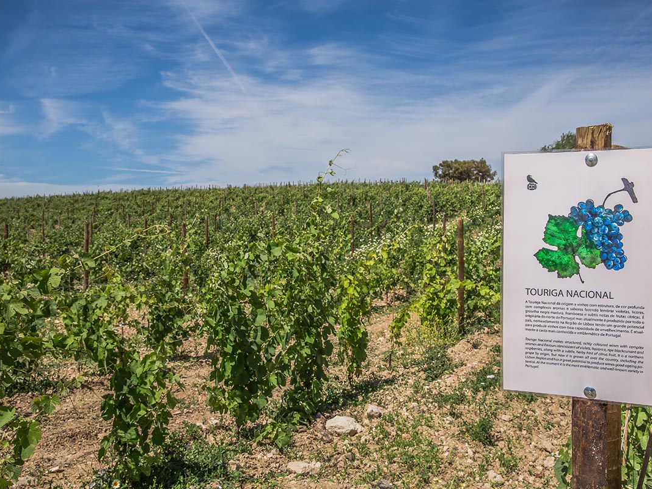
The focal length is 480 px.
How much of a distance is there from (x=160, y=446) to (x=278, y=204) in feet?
74.5

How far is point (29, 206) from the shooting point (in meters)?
36.8

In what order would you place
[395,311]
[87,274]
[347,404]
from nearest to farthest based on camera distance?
[347,404] → [395,311] → [87,274]

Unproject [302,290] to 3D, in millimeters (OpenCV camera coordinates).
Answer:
(-206, 407, 4333)

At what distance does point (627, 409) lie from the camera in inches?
90.3

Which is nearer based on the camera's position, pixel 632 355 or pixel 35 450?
pixel 632 355

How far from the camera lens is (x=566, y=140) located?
4411 centimetres

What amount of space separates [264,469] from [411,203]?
2015cm

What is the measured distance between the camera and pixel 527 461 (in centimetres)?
363

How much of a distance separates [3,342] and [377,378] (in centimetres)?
389

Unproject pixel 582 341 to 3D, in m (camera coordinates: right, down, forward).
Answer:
(0.93, 0.35, 1.73)

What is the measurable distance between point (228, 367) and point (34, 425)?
59.9 inches

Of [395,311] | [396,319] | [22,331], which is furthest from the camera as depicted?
[395,311]

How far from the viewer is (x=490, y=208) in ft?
68.5

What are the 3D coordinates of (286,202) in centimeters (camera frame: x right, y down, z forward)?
(-213, -226, 2624)

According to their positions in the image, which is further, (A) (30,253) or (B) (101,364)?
(A) (30,253)

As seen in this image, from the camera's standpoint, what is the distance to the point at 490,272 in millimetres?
7320

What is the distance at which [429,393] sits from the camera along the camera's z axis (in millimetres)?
4925

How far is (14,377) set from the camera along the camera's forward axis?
5.71 m

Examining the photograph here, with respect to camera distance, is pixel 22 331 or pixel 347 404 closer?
pixel 22 331

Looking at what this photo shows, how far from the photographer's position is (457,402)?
4652 mm

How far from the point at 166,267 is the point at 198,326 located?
80 centimetres

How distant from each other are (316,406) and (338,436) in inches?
17.0
